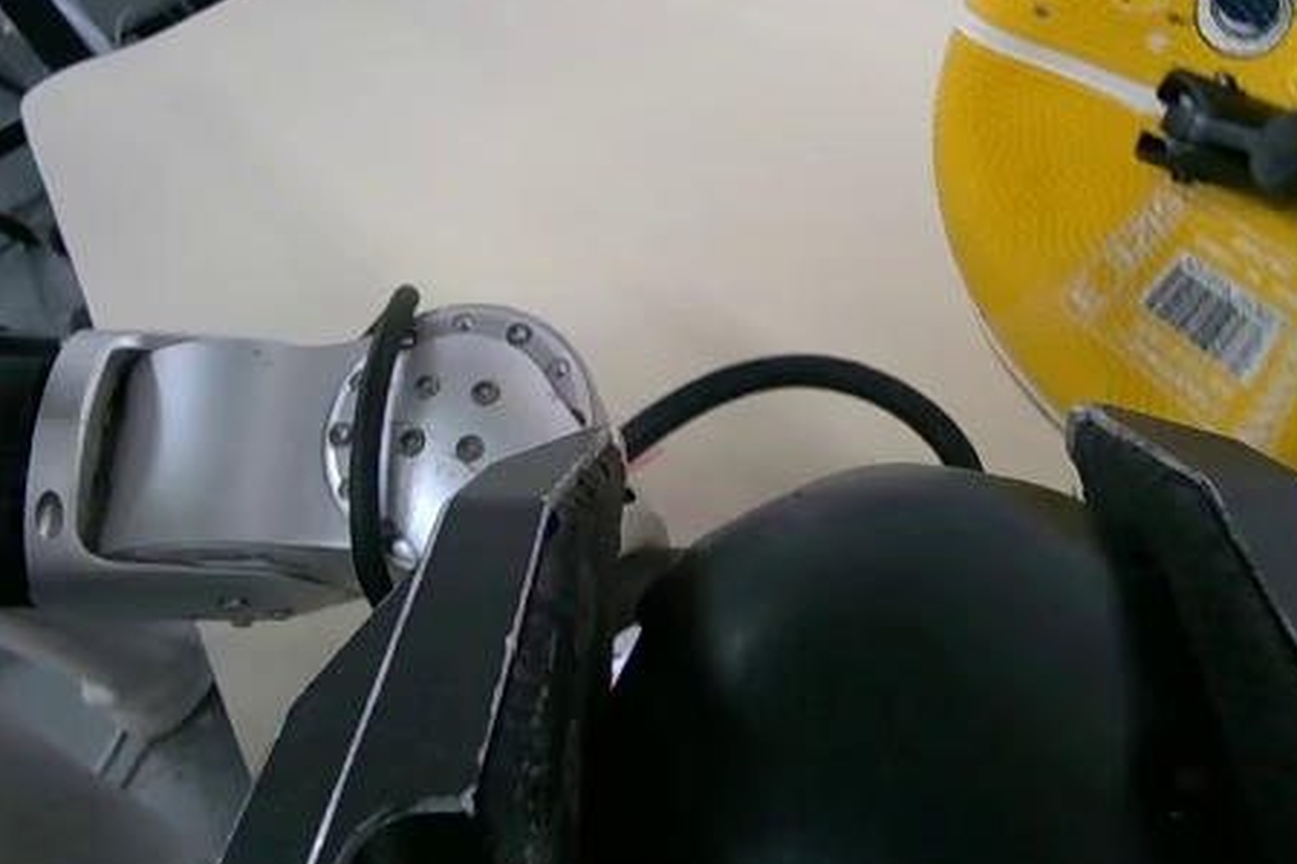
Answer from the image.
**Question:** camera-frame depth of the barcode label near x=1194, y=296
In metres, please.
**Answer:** 0.199 m.

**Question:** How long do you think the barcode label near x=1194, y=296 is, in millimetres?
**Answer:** Around 23 mm long.

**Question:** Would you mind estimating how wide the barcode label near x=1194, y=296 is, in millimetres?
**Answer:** 12 mm wide.

